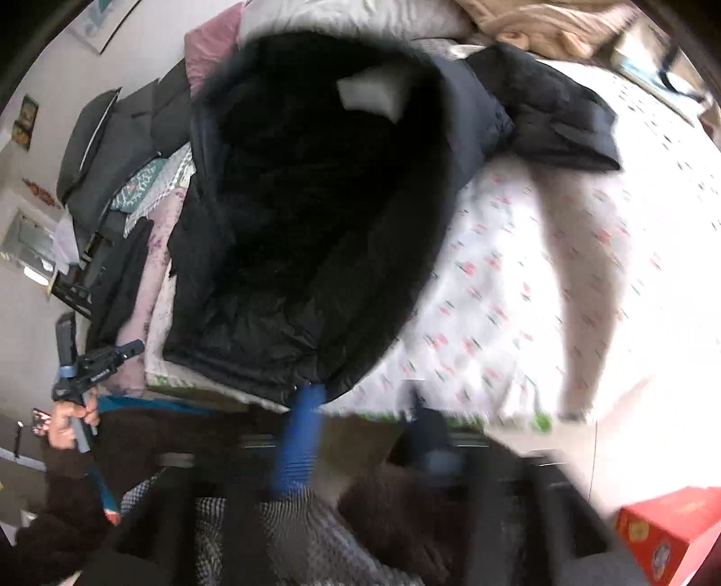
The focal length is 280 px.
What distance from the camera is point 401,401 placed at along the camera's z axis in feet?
0.83

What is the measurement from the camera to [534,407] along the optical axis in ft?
0.64

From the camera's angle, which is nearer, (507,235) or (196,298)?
(507,235)

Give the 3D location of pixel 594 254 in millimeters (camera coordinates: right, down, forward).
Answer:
(213, -53, 183)

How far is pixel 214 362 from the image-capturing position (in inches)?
14.22

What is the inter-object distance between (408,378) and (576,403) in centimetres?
16.1

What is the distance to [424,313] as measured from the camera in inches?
10.46

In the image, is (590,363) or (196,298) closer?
(590,363)

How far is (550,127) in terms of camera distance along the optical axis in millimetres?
198

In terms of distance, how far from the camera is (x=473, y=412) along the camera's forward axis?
22.3 centimetres

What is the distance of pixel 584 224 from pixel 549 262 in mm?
56

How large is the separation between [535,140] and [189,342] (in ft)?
1.83

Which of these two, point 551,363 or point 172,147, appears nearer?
point 551,363

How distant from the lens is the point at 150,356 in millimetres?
450

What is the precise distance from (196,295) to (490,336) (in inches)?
16.91

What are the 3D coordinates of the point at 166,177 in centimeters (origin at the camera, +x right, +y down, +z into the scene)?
(-83.3, -57.6, 86.1)

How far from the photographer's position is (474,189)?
270 mm

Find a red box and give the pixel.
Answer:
[671, 528]
